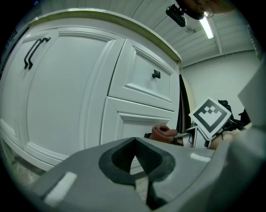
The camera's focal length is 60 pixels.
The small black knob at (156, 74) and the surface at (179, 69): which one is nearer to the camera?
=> the small black knob at (156, 74)
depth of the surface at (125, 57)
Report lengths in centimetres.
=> 16.3 cm
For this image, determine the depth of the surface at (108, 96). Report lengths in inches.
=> 5.6 in
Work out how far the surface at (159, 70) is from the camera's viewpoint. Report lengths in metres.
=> 0.237 m
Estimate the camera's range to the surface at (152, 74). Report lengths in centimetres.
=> 21.7 cm
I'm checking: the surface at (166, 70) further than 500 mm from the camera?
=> no
